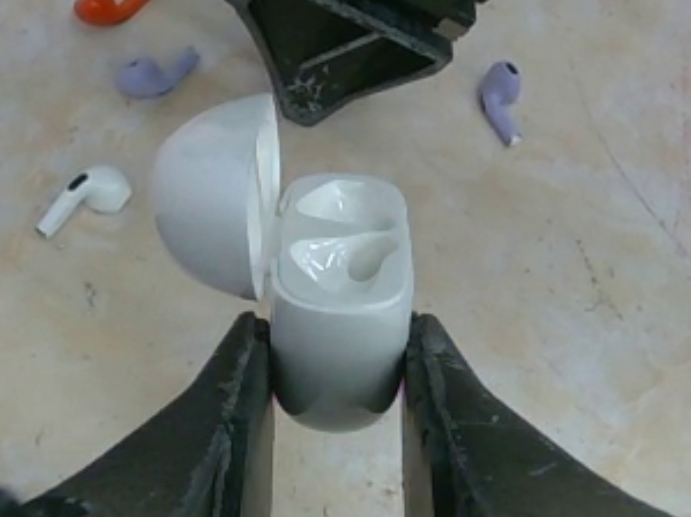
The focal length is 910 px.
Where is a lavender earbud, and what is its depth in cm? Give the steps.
Location: (502, 81)
Opposite edges: (500, 63), (500, 137)
Apparent size = 137 − 63 = 74 px
Real size ≈ 2.8 cm
Distance from the camera = focal length × real size ÷ apparent size = 910 × 2.8 ÷ 74 = 34.4 cm
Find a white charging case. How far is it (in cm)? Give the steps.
Location: (322, 250)
Opposite edges: (205, 112), (399, 380)
Apparent size = √((399 − 205)² + (380 − 112)²) = 331 px
Real size ≈ 4.7 cm
Distance from the camera = focal length × real size ÷ apparent size = 910 × 4.7 ÷ 331 = 12.9 cm
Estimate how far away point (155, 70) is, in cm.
32.6
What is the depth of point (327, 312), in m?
0.119
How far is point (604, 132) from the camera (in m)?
0.351
